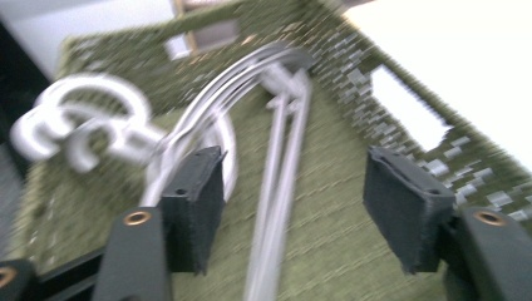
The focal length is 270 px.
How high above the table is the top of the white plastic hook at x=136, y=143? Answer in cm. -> 10.0
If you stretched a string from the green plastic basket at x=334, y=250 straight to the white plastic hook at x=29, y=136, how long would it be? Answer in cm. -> 23.3
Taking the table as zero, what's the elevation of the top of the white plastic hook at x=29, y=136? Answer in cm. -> 13.0
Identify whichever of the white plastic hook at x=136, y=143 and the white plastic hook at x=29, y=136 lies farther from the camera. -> white plastic hook at x=136, y=143
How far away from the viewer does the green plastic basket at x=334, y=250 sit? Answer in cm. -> 22.9
